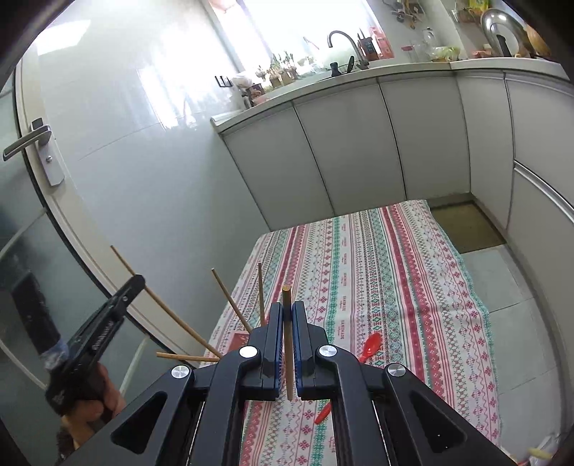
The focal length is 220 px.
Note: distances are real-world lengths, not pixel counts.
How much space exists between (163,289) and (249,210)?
0.675 metres

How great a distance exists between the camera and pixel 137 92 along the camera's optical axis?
0.515 m

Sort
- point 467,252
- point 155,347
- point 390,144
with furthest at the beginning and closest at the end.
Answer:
point 390,144 → point 467,252 → point 155,347

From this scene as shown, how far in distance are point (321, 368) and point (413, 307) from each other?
0.374 metres

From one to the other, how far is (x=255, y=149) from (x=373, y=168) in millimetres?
592

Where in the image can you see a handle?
(24, 144)

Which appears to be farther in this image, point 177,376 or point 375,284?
point 375,284

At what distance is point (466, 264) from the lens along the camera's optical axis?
0.695 meters

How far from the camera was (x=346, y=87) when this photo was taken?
746 mm

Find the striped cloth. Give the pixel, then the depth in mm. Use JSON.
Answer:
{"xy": [377, 269], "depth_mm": 493}

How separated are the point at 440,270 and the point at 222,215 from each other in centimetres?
85.9

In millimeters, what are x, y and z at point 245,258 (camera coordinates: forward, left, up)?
(1061, 208, -33)

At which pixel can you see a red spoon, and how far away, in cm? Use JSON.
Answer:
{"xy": [369, 347], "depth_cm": 34.7}

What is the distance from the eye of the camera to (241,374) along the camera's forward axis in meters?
0.069

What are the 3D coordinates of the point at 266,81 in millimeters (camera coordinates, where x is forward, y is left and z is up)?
(1229, 158, 1215)

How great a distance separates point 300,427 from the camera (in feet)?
0.923

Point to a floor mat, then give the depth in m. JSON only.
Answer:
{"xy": [463, 226], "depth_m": 0.848}

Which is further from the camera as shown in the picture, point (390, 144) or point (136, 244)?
point (390, 144)

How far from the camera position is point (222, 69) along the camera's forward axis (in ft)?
3.453

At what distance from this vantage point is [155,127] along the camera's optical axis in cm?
61.9

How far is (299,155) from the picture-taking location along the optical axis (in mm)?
1008
